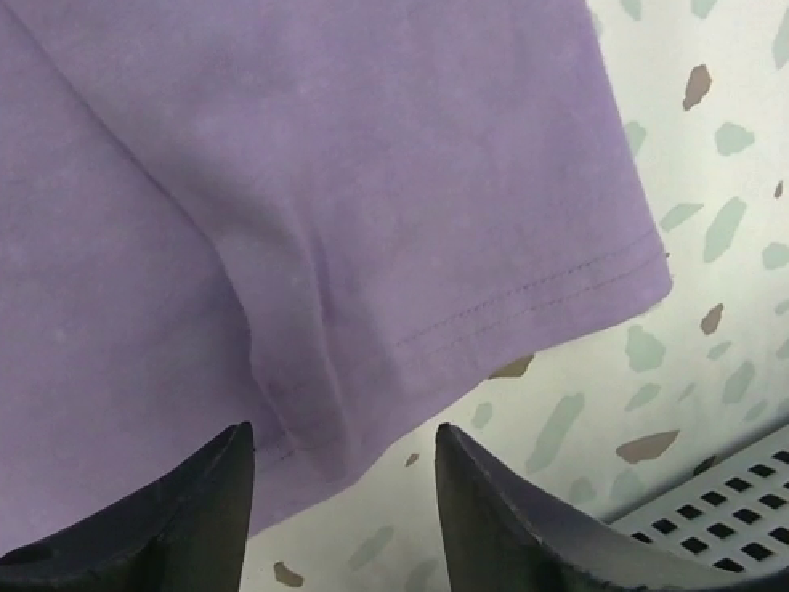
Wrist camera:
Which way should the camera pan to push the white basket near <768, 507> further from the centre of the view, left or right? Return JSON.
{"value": "left"}
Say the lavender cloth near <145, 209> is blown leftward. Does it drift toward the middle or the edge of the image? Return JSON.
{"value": "the edge"}
